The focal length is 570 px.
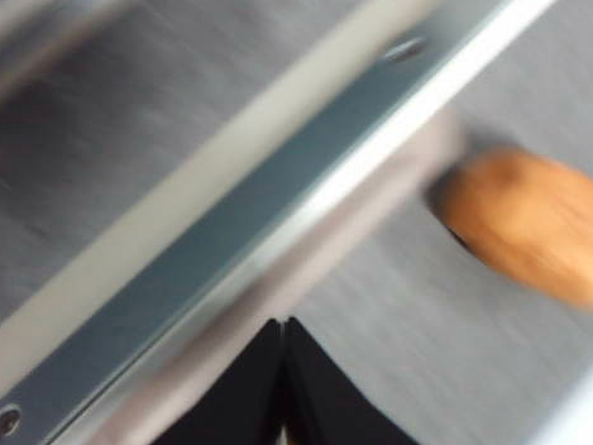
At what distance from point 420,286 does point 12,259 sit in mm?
199

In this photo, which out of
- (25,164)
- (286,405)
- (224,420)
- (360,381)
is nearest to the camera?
(224,420)

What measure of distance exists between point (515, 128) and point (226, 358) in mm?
199

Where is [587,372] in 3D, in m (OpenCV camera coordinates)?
(0.161, 0.083, 0.327)

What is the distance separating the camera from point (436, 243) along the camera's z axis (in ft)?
1.01

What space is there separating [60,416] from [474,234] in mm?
198

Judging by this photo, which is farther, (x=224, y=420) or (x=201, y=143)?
(x=201, y=143)

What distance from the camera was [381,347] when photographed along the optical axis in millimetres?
300

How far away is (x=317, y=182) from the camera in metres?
0.19

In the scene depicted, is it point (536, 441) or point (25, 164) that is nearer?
point (25, 164)

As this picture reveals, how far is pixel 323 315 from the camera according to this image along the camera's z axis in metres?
0.29

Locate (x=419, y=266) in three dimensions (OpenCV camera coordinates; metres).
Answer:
(0.064, 0.023, 0.304)

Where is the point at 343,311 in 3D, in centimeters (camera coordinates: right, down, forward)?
(2.4, 4.5, 29.5)

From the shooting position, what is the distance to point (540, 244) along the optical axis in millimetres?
266

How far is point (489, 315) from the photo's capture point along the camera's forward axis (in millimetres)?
314

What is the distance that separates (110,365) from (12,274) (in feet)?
0.36

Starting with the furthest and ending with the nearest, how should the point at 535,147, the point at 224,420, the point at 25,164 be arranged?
the point at 535,147
the point at 25,164
the point at 224,420

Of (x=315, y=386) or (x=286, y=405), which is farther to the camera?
(x=286, y=405)

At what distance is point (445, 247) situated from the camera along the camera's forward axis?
0.31 m

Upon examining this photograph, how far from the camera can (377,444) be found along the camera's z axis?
0.07 meters

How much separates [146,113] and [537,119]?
21.1 cm

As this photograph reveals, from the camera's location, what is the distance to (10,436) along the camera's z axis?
0.18 metres

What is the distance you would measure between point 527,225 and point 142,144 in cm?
18.3
